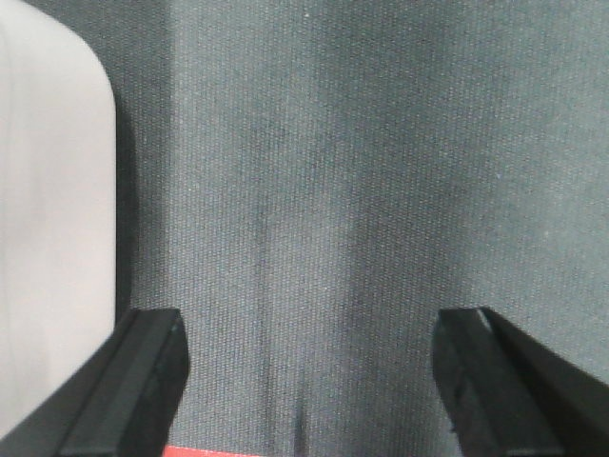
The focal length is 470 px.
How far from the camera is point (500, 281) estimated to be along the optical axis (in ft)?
0.80

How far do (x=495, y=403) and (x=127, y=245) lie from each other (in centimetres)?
22.3

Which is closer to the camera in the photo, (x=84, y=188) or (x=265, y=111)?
(x=84, y=188)

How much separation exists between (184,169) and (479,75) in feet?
0.49

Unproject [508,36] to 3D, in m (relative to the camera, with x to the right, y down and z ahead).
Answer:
(0.099, -0.085, 0.230)

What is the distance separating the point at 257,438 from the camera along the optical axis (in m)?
0.26

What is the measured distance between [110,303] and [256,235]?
7.7cm

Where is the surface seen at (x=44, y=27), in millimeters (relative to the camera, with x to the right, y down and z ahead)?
(-80, -57, 146)

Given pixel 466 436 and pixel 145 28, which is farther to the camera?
pixel 145 28

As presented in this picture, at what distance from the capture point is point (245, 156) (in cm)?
24.3

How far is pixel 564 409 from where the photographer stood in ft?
0.24

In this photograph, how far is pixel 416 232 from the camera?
0.777 ft

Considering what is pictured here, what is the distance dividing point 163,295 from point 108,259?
6.6 cm

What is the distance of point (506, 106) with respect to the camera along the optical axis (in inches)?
9.13

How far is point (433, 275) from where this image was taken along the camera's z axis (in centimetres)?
24.7

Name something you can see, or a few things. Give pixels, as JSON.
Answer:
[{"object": "red strip", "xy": [209, 455]}]

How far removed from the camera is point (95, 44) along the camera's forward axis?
0.24m

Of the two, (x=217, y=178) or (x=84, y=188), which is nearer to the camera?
(x=84, y=188)
